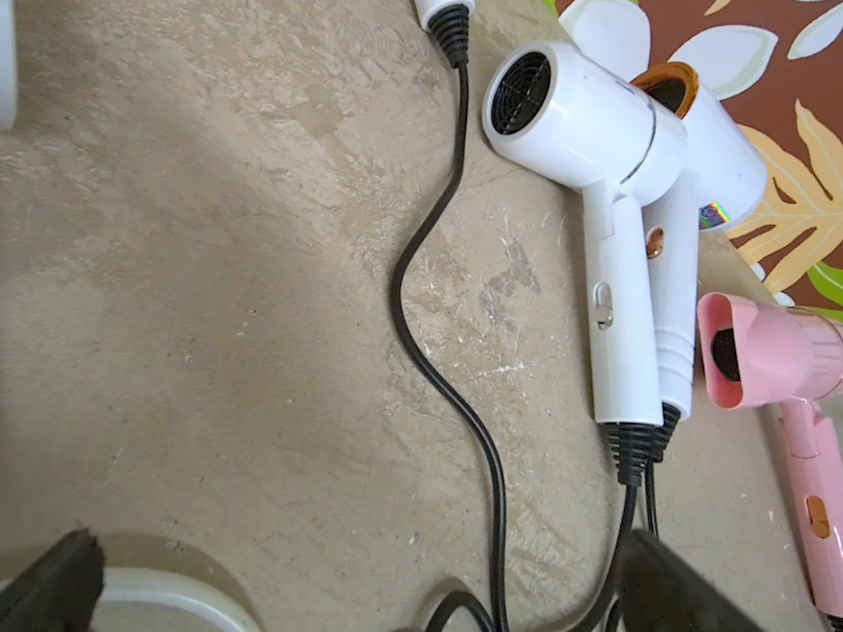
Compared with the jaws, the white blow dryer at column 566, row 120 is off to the right.
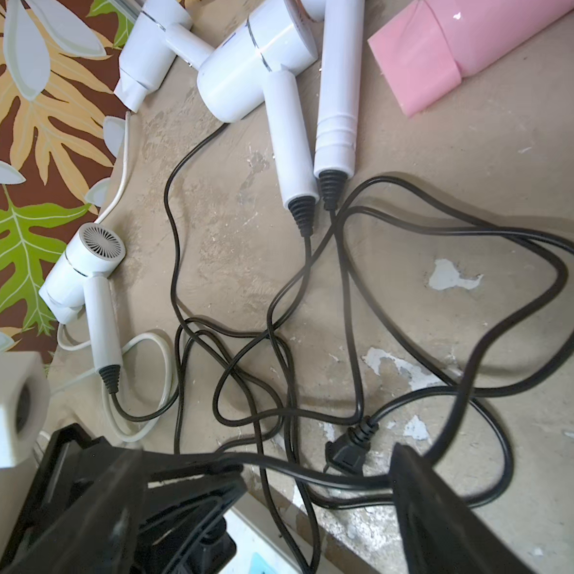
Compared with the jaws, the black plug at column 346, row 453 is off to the right.
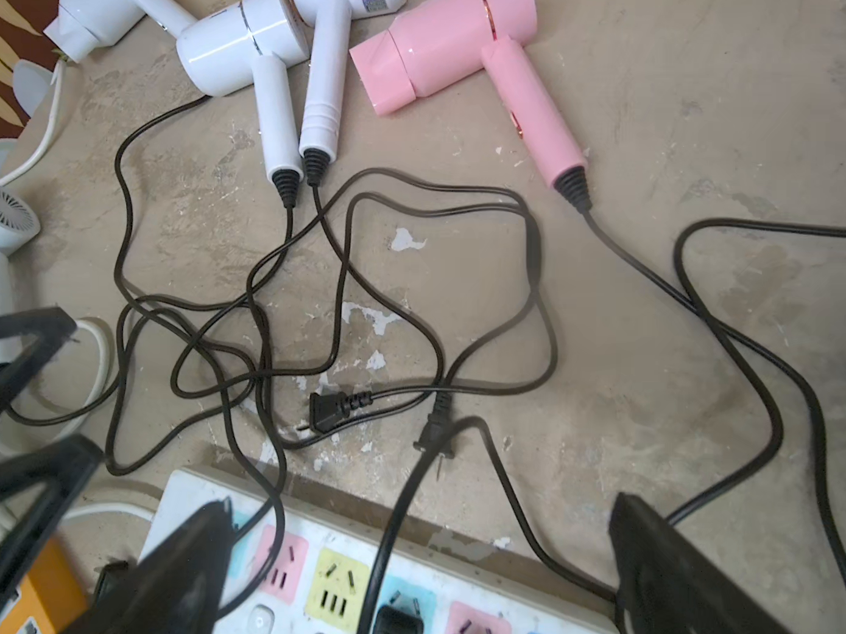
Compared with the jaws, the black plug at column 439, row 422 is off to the right.
